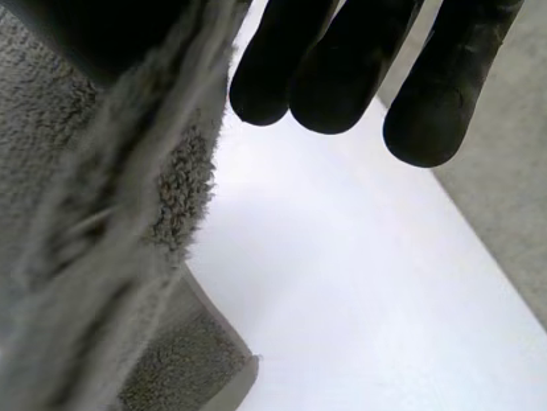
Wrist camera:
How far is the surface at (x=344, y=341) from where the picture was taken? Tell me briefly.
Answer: Approximately 452 mm.
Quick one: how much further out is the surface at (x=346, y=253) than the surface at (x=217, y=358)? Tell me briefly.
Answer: 148 mm.
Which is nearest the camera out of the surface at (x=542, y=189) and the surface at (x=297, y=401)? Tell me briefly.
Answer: The surface at (x=297, y=401) is nearer.
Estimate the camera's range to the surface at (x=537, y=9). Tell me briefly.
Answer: I'd estimate 596 mm.
